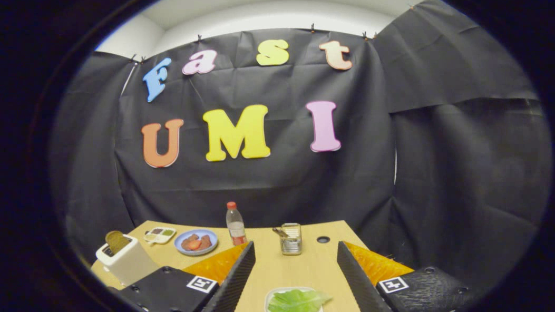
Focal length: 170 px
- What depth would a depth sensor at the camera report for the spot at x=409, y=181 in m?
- 0.668 meters
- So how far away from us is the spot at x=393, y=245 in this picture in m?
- 0.696 meters
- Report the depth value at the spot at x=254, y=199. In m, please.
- 0.868 meters
